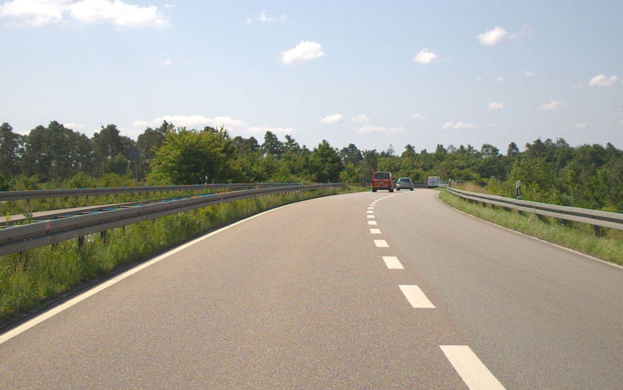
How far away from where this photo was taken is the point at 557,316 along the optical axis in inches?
551

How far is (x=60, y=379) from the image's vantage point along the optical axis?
31.0 ft

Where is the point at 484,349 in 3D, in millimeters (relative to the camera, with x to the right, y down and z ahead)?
(1494, 1328, 11243)

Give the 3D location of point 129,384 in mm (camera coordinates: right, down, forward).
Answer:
(-1292, 1341, 9244)

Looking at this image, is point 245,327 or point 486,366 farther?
point 245,327

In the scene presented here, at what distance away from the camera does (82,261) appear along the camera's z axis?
17.3 m

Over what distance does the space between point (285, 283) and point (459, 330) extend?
17.4 ft

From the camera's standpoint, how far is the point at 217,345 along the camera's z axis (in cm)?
1130

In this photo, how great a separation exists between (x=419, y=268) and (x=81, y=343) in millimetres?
9924

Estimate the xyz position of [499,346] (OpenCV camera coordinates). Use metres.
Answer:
(1.66, 1.33, 11.54)

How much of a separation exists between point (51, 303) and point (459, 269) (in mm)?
8092

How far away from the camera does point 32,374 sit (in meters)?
9.68

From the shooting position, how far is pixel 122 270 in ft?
62.4

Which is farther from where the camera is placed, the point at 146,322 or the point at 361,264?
the point at 361,264

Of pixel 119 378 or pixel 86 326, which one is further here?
pixel 86 326

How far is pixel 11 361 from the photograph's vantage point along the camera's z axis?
10.2 metres

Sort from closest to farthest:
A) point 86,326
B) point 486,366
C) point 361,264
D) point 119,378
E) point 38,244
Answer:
point 119,378
point 486,366
point 86,326
point 38,244
point 361,264

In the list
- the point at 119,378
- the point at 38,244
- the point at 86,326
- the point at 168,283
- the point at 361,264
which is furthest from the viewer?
the point at 361,264

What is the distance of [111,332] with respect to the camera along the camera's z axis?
12.2 m

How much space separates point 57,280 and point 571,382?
826 centimetres

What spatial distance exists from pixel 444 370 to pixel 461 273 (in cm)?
984

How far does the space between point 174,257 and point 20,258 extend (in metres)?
6.25

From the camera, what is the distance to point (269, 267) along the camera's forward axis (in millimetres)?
20571
